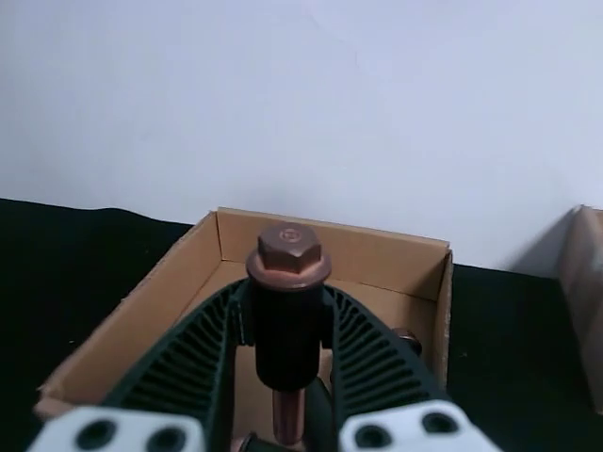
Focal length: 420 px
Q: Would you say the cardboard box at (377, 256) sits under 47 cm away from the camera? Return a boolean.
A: True
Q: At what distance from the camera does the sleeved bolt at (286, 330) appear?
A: 11.1 cm.
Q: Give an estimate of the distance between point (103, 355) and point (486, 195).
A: 23.5 cm.
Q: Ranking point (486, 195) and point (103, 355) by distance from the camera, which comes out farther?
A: Point (486, 195).
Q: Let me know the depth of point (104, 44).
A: 27.6 cm.
